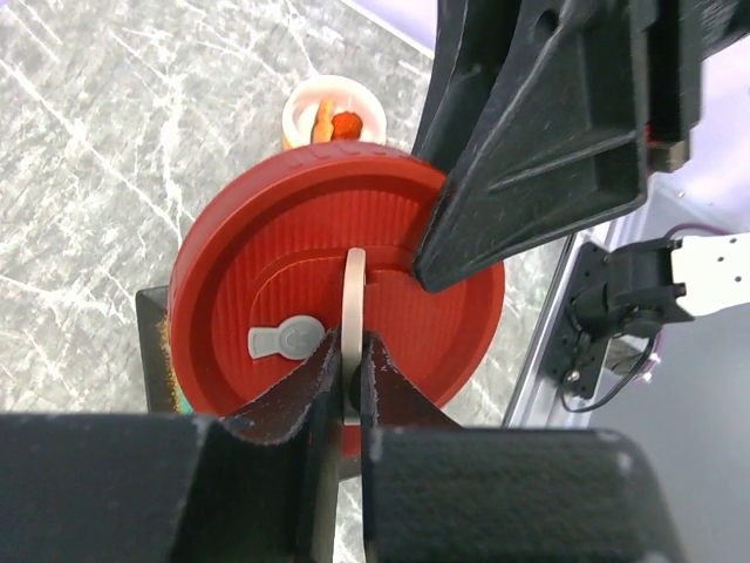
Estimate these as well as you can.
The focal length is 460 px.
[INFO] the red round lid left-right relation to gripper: left
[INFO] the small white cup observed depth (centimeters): 53.2
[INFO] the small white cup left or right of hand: left
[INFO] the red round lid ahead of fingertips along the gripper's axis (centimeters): 1.0
